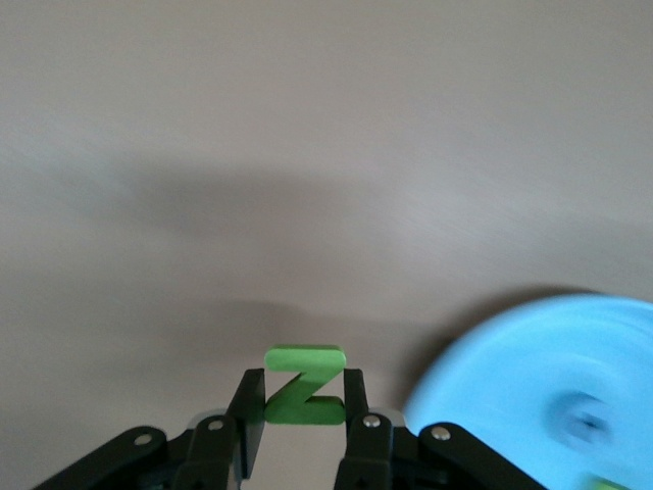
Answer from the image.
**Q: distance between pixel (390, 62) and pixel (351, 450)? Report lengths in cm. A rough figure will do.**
19 cm

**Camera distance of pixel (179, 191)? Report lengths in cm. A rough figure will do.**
22 cm

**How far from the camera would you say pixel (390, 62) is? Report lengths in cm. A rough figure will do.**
21 cm

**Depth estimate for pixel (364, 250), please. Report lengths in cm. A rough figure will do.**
22 cm

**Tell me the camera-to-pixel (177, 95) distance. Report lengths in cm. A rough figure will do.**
22 cm

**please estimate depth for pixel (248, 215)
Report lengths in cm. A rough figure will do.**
22 cm

